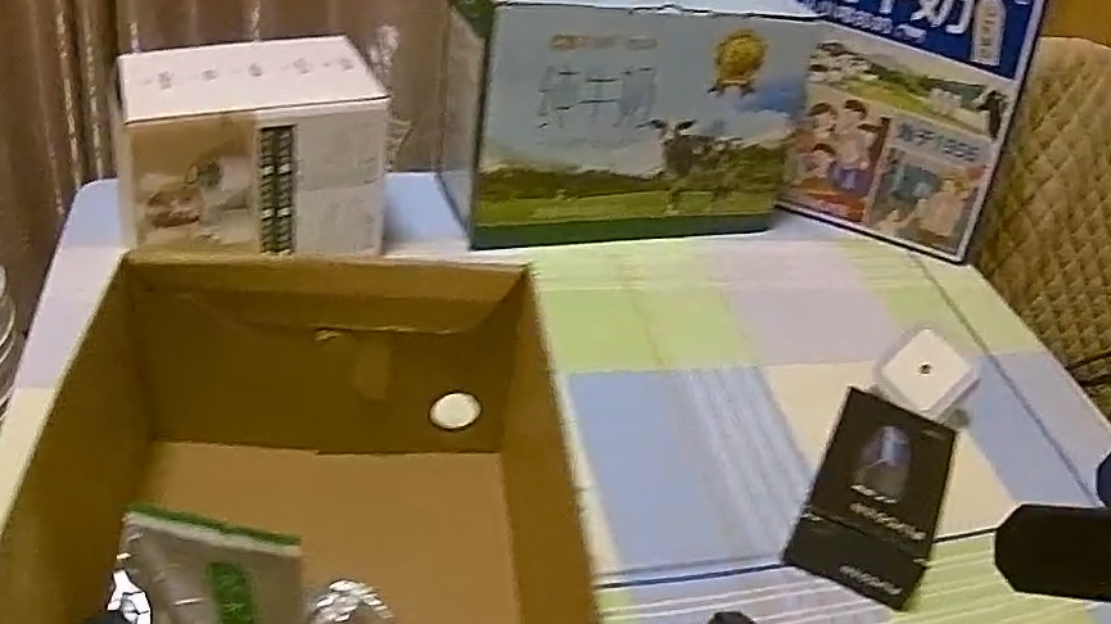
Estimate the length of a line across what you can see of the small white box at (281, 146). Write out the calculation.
True size ≈ 18.9 cm
Endpoints: (113, 146), (387, 146)
Size in pixels = 387 − 113 = 274 px
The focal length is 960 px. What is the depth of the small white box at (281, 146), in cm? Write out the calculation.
Depth = focal length × true size ÷ size in pixels = 960 × 18.9 ÷ 274 = 66.2 cm
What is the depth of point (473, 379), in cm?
52.4
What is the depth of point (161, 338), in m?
0.506
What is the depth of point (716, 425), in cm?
59.9
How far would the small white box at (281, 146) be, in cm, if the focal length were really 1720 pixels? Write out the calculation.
Depth = focal length × true size ÷ size in pixels = 1720 × 18.9 ÷ 274 = 118.6 cm
